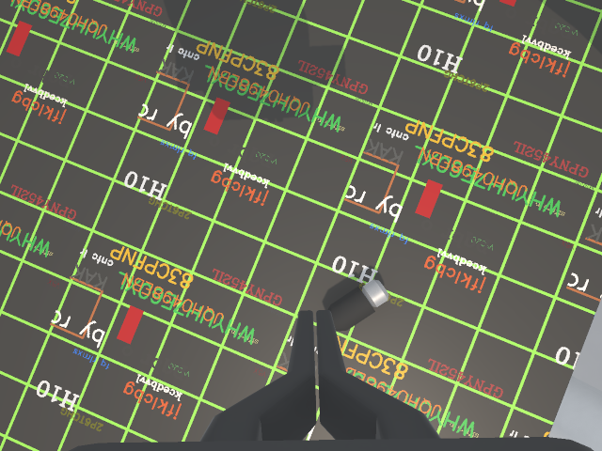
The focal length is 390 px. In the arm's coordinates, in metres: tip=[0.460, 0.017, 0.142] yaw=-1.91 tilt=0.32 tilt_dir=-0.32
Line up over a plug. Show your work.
Plug: at (357, 304)
Where the gripper would land: (315, 279)
Error right in the picture: about 0.027 m
Error up in the picture: about -0.016 m
Picture right, in the arm's axes = (cos(yaw), sin(yaw)) = (cos(-1.91), sin(-1.91)) = (-0.333, -0.943)
Picture up, in the arm's axes = (-sin(yaw), cos(yaw)) = (0.943, -0.333)
Move = error right * picture right + error up * picture up = 0.027 * (-0.333, -0.943) + (-0.016) * (0.943, -0.333) = (-0.024, -0.020) m
Goal = tip + move = (0.460, 0.017) + (-0.024, -0.020) = (0.436, -0.003) m
Distance to move = sqrt((-0.024)^2 + (-0.020)^2) = 0.031 m
Lined up before moving (within 0.02 m)? 0.031 >= 0.02, so no
